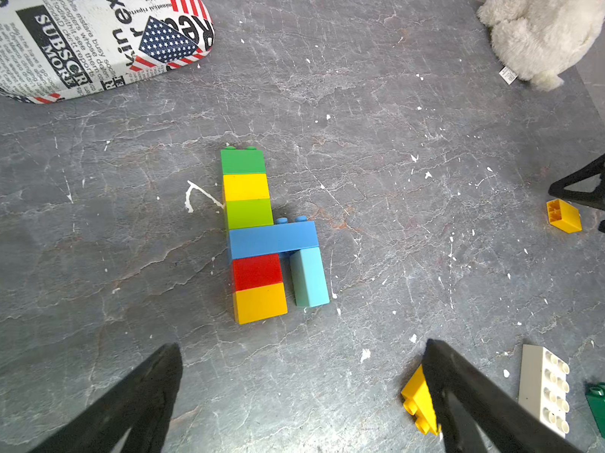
Question: Seen from the wrist camera, if the gripper carried a box over to the yellow brick at (241, 186), which way would the gripper move, left or right?
Answer: Left

Question: Sideways bump of the yellow brick at (241, 186) with the gripper: trailing edge is left or right, camera view?
Answer: Right

